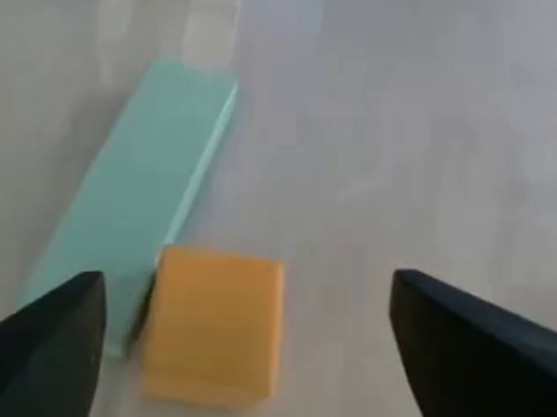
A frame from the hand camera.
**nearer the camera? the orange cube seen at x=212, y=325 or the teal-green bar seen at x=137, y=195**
orange cube

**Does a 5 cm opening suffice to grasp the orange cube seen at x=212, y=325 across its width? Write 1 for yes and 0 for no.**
1

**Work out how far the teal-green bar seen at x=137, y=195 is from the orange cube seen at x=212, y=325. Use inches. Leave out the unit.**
1.8

